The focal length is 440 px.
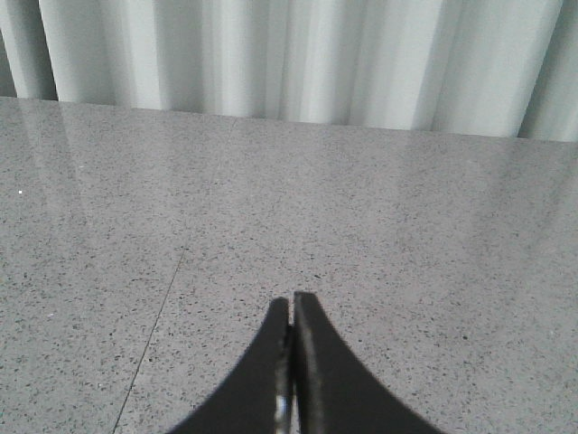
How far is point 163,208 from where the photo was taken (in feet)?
1.528

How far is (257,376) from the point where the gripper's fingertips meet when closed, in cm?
4.0

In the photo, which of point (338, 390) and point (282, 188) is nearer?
point (338, 390)

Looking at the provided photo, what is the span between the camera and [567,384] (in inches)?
12.45

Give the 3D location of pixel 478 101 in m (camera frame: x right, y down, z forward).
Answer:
(0.293, -0.160, 0.684)

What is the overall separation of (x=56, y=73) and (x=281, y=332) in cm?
71.6

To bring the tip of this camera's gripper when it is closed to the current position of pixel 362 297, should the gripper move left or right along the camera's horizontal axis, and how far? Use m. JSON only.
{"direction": "right", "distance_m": 0.061}

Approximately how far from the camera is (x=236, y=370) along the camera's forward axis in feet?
0.262

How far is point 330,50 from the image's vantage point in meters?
0.639

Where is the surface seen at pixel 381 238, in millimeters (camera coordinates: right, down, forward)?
(96, 32, 447)

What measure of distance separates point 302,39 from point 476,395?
511 mm

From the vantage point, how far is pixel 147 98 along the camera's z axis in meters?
0.687

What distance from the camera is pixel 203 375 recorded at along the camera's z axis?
301mm

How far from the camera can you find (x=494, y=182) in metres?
0.566

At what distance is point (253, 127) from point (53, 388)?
453 millimetres

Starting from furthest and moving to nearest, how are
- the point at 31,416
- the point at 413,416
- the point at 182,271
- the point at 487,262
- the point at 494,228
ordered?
the point at 494,228 → the point at 487,262 → the point at 182,271 → the point at 31,416 → the point at 413,416

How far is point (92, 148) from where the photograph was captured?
56.8 cm

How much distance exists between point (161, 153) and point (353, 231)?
0.898ft

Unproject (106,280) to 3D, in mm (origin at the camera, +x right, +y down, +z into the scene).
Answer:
(-149, 61, 370)

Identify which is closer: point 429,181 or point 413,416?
point 413,416

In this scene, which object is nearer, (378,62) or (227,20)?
(227,20)

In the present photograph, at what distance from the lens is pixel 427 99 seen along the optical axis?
68.7cm

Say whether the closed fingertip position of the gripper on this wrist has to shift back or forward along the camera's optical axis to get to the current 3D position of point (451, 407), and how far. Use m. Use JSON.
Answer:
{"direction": "forward", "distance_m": 0.178}

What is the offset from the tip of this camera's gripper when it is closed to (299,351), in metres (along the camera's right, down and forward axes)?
(0.000, -0.003, -0.026)

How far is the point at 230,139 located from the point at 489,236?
35.1cm

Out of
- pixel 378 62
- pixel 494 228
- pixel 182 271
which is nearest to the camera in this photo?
pixel 182 271

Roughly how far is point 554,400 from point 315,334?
0.296 m
